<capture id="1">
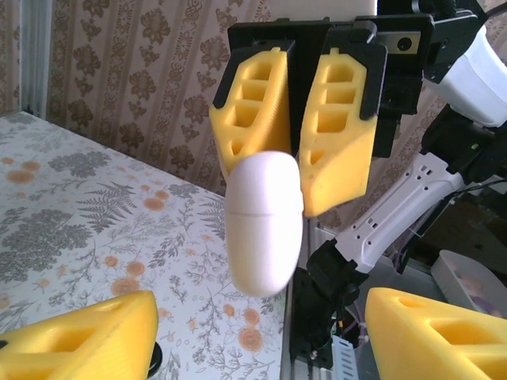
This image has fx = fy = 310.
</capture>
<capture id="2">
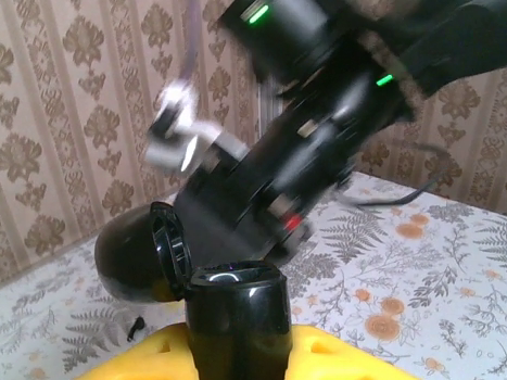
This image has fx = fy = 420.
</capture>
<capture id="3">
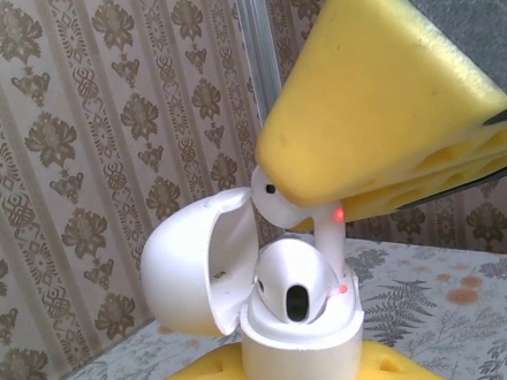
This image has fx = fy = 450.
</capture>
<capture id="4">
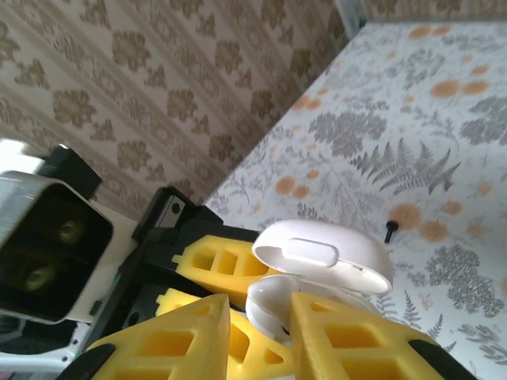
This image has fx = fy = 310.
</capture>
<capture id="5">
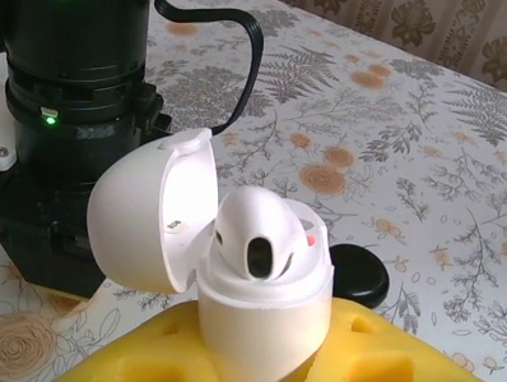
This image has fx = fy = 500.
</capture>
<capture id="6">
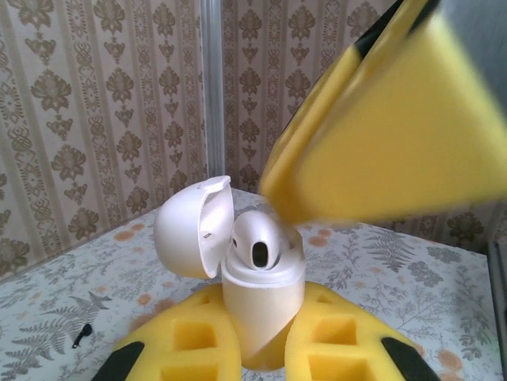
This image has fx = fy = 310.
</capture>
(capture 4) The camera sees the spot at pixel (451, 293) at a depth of 34.0 centimetres.
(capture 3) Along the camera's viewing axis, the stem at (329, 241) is 8.3 centimetres out.
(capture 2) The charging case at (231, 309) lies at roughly 7.2 centimetres from the camera.
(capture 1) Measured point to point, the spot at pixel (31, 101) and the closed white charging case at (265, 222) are 91.6 centimetres apart.
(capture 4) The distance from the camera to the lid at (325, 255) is 9.0 centimetres.
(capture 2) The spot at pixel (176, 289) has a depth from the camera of 7.8 centimetres.
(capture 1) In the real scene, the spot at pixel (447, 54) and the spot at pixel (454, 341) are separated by 23.5 centimetres, point to point.
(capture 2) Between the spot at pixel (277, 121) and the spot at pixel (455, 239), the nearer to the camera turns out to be the spot at pixel (277, 121).
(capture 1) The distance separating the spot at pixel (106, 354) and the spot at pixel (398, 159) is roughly 76.8 centimetres.
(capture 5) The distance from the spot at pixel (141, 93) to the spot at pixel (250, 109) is 28.8 centimetres.
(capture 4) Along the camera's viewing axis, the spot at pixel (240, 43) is 64.7 centimetres out.
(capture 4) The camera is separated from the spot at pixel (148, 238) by 15.0 centimetres.
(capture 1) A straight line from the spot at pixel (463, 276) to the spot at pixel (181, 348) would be 72.7 centimetres long.
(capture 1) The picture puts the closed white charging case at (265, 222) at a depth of 8.5 centimetres.
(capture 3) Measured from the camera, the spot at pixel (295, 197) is 7.8 centimetres away.
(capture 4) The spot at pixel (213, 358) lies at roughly 6.1 centimetres from the camera.
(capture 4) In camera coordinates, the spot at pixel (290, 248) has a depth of 9.6 centimetres.
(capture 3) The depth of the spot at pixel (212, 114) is 82.5 centimetres.
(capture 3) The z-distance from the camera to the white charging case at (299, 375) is 6.5 centimetres.
